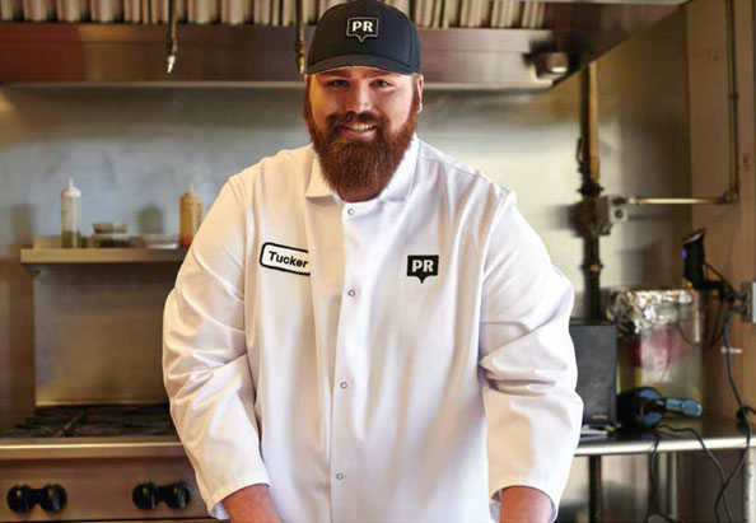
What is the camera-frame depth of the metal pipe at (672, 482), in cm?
275.0
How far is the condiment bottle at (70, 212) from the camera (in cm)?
254.7
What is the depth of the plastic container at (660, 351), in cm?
263.5
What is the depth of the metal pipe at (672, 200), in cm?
263.3
